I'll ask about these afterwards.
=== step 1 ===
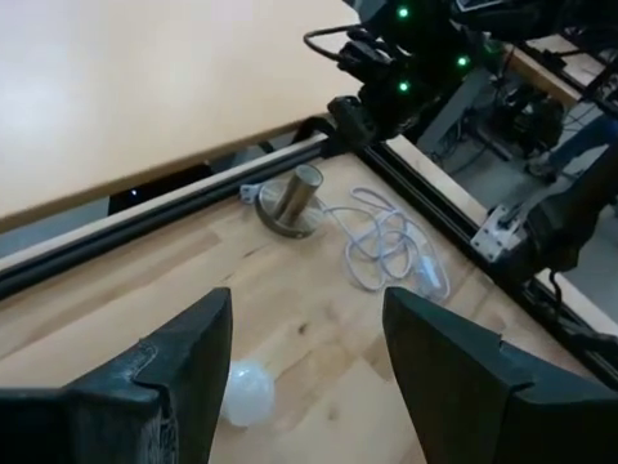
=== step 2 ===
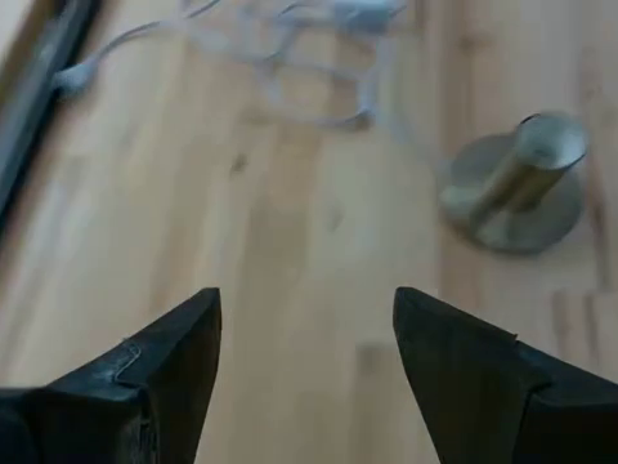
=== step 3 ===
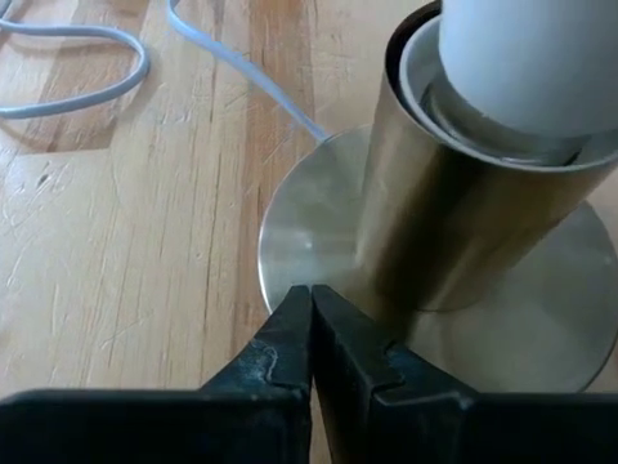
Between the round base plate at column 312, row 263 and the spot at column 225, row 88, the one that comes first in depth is the round base plate at column 312, row 263.
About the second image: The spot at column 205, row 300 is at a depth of 9.5 cm.
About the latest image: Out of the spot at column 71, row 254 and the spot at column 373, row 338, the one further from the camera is the spot at column 71, row 254.
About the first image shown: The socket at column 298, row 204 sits 58.7 cm from the camera.
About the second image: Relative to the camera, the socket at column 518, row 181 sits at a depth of 29.8 cm.
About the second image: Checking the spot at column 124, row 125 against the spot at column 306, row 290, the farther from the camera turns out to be the spot at column 124, row 125.
